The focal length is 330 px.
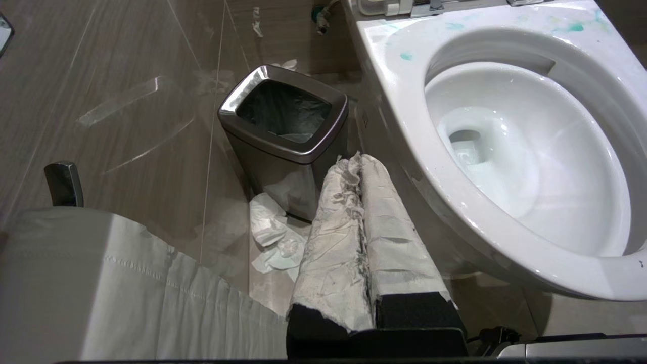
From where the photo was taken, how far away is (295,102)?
2.314 feet

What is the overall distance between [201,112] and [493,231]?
0.507 m

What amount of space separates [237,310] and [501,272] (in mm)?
310

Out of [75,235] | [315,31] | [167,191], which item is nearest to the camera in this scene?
[75,235]

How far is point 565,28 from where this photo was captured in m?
0.506

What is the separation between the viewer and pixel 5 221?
198 millimetres

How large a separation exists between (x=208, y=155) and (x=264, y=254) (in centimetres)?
27.8

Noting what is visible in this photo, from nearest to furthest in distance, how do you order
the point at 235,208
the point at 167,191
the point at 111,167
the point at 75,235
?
1. the point at 75,235
2. the point at 111,167
3. the point at 167,191
4. the point at 235,208

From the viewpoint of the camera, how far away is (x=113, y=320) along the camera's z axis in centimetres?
15.8

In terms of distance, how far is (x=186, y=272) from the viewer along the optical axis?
0.803 ft

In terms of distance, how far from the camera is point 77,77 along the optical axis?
0.912 feet

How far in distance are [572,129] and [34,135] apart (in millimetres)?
680

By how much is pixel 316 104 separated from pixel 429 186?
358 mm

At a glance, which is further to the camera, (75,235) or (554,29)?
(554,29)

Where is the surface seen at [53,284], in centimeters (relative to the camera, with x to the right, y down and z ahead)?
(-12.1, 4.4, 14.5)

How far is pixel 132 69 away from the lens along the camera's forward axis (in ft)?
1.216

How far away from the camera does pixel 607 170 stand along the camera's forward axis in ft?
1.562

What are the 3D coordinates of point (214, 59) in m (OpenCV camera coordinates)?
(-0.251, -0.284, 0.737)

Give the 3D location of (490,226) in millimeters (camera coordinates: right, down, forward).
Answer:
(182, 45, 364)

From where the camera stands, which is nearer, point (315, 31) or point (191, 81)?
point (191, 81)

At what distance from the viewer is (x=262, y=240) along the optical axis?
2.460ft

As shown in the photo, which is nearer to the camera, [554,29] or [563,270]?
[563,270]

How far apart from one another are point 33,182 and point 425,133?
405 millimetres
